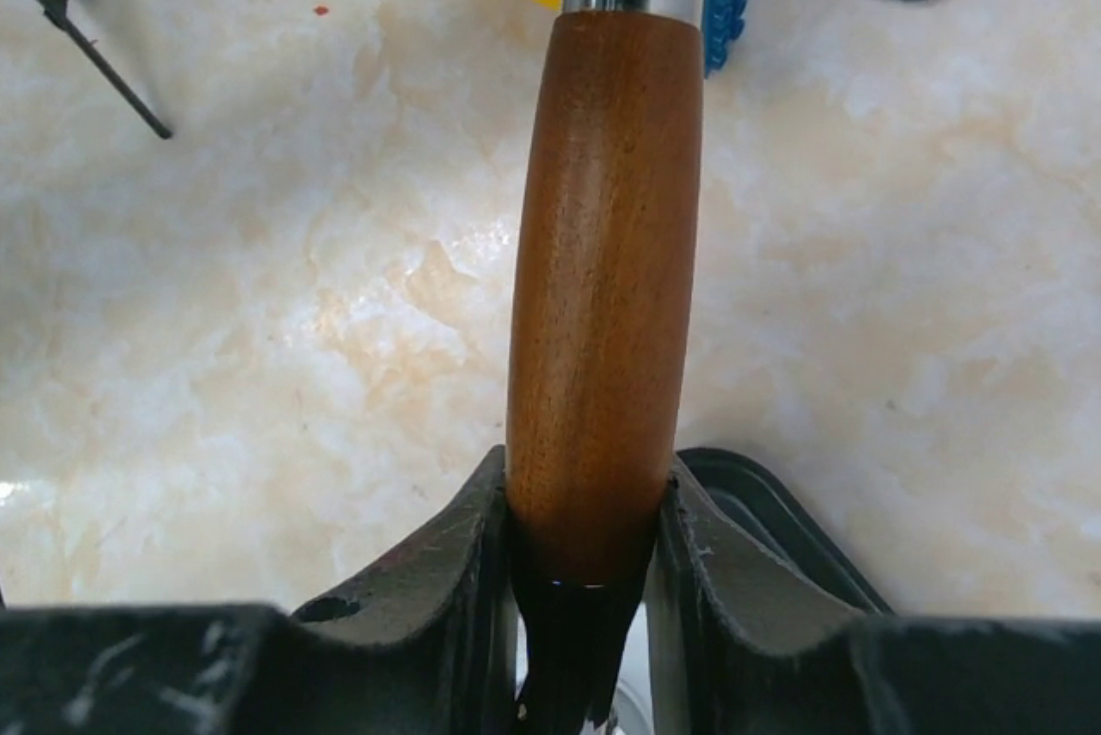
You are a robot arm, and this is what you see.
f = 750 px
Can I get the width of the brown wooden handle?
Roughly 2.4 centimetres.
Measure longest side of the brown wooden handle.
Roughly 7.8 centimetres.
